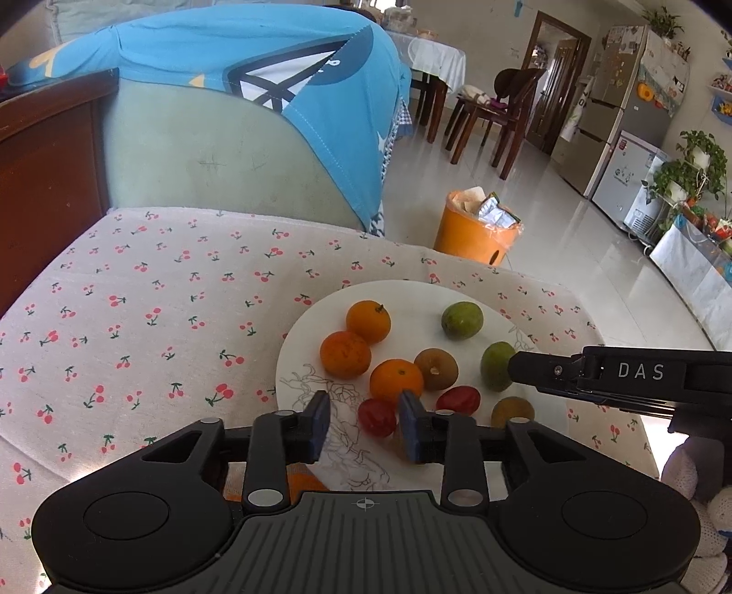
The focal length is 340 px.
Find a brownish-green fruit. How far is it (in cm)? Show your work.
Location: (438, 366)
Edges: (429, 348), (446, 388)
Size in the image = √((446 - 429)² + (388 - 348)²) = 43 px
Physical size ≈ 2.8 cm
Depth = focal length · physical size / size in the image = 340 · 2.8 / 43 = 22.1 cm
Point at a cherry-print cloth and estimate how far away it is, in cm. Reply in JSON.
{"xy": [156, 324], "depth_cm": 21.6}
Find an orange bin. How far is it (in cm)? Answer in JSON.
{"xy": [463, 236], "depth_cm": 72.7}
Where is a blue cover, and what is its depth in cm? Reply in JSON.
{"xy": [321, 66], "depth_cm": 23.4}
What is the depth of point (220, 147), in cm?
28.4
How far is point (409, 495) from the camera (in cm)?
6.2
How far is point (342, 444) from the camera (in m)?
0.18
